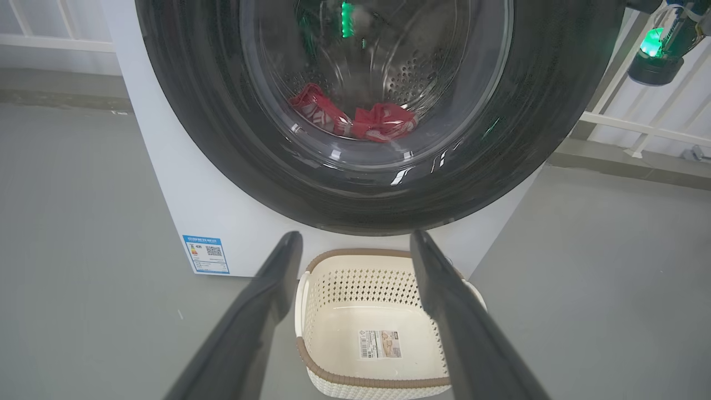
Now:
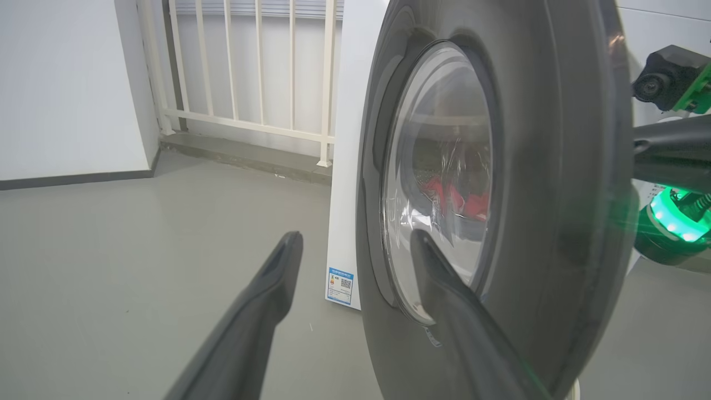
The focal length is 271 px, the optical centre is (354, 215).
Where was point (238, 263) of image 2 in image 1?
[59, 250]
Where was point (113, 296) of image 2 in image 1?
out of view
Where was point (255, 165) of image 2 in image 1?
[78, 103]
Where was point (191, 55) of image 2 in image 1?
out of view
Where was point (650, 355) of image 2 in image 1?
[532, 250]
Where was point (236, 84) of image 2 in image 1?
out of view
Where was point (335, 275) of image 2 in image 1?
[195, 244]
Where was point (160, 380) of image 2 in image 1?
out of view
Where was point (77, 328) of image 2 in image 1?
out of view
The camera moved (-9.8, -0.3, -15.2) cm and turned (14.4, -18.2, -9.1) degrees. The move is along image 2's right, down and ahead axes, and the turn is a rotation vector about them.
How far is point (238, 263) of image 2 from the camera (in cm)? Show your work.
In image 1: (59, 250)
Lens distortion: too large to triangulate
Depth ≈ 92.5 cm
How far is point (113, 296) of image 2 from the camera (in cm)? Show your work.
In image 1: out of view, so can't triangulate
Depth ≈ 74.8 cm
